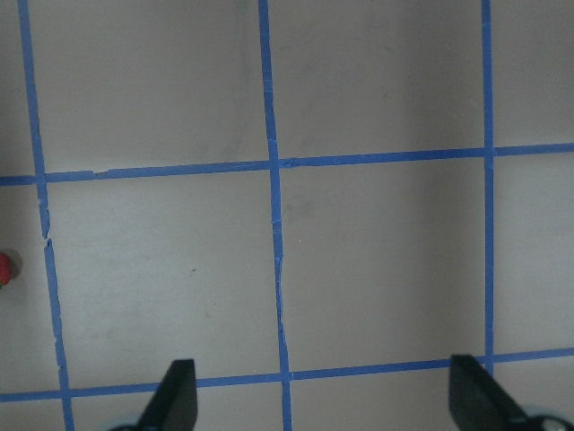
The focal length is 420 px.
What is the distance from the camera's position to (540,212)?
18.41 inches

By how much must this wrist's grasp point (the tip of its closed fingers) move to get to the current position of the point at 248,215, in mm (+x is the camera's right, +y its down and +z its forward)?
(-55, -59, 290)

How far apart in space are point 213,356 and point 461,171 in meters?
0.34

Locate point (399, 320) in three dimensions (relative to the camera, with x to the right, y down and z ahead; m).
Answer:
(0.126, 0.117, 0.472)

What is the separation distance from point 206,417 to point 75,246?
23.9 cm

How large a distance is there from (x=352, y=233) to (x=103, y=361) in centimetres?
30.7

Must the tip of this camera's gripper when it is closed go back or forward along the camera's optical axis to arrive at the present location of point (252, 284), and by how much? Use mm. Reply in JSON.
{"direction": "forward", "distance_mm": 298}

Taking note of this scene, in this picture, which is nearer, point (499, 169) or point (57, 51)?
point (57, 51)

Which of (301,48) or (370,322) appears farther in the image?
(370,322)

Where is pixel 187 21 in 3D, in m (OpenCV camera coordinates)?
(-0.103, -0.199, 0.425)

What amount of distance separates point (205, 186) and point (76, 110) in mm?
152

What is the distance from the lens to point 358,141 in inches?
17.65

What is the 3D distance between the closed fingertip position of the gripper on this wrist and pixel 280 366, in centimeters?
33.0

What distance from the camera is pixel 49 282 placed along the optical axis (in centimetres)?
44.4

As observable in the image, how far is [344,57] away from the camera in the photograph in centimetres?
43.8

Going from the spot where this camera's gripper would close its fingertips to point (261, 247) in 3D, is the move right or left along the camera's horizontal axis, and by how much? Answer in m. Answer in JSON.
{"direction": "left", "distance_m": 0.041}

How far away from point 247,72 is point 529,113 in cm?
30.9

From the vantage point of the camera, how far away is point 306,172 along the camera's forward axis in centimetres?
44.9

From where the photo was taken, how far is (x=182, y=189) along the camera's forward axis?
1.453 ft

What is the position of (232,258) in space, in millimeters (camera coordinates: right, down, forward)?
(-60, 45, 454)

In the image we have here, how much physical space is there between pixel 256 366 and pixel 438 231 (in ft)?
0.83

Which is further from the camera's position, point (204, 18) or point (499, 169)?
point (499, 169)

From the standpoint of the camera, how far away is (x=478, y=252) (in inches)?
18.47

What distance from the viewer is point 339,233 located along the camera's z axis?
0.46 metres

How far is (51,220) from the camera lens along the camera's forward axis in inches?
17.23
